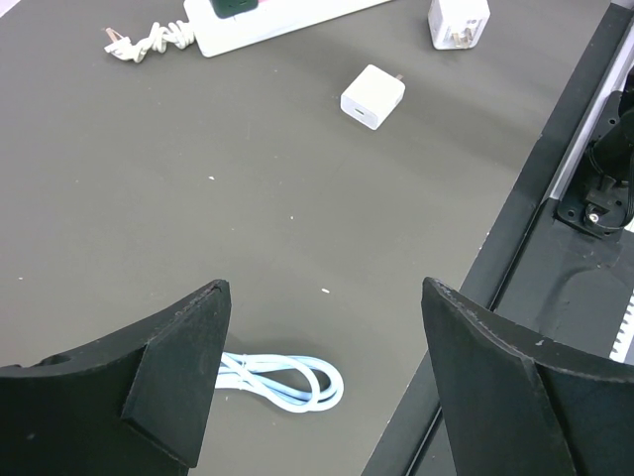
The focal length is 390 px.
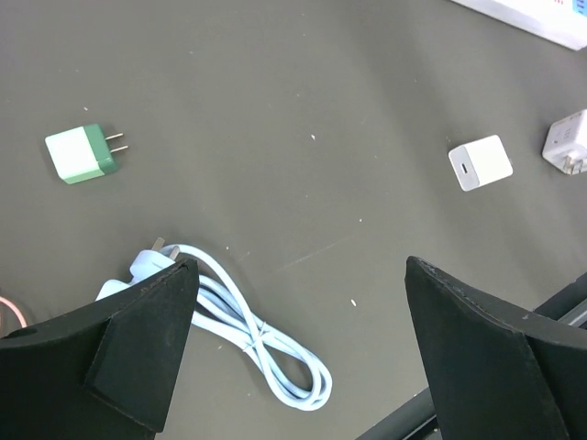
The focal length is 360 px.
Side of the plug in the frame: left.
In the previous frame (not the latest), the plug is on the right.
